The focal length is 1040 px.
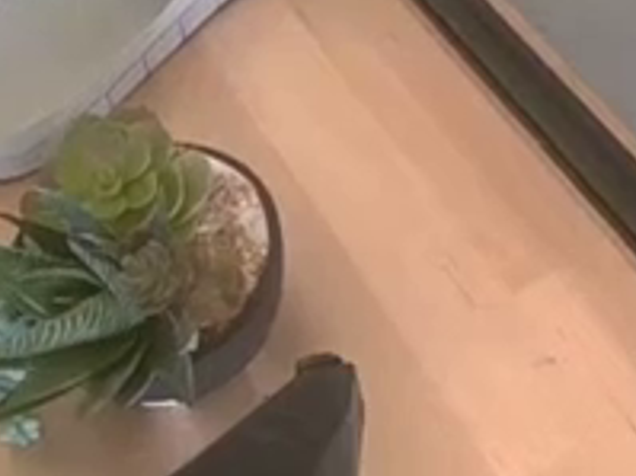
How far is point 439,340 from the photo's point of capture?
0.415 metres

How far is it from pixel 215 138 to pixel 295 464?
0.420 metres

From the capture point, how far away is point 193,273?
34.9 cm

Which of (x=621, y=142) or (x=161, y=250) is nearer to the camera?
(x=161, y=250)

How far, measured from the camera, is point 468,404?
1.306 ft

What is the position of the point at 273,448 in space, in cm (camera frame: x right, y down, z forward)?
(-0.3, 1.7, 8.3)

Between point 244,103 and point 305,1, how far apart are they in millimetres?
71

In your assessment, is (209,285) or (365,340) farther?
(365,340)

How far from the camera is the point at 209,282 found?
0.356 m

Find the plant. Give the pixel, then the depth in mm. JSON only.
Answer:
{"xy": [119, 276], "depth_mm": 333}

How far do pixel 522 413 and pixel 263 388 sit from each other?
10.3 centimetres

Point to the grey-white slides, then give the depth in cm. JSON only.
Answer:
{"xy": [97, 4], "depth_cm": 51.8}

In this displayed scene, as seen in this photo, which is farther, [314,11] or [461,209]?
[314,11]

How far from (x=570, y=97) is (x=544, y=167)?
0.114 feet

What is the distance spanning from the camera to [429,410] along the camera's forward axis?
1.309ft

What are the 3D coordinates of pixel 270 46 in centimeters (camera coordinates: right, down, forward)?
(-2.2, -9.5, 52.0)

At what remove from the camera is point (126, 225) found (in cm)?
36.7

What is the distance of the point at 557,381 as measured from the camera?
1.301 feet

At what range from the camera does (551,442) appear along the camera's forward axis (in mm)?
384
